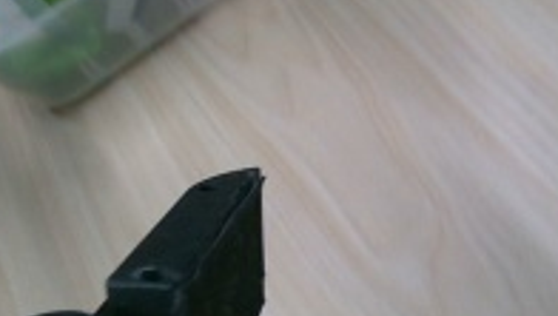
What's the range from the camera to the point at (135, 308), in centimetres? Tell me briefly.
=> From the viewpoint of this photo, the point at (135, 308) is 7.0 cm away.
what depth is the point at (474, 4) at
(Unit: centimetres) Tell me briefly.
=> In this image, the depth of the point at (474, 4) is roughly 24.7 cm.
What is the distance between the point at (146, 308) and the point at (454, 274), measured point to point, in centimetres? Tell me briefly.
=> Measured point to point, the point at (146, 308) and the point at (454, 274) are 14.9 cm apart.
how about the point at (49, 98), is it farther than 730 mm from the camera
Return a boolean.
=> False
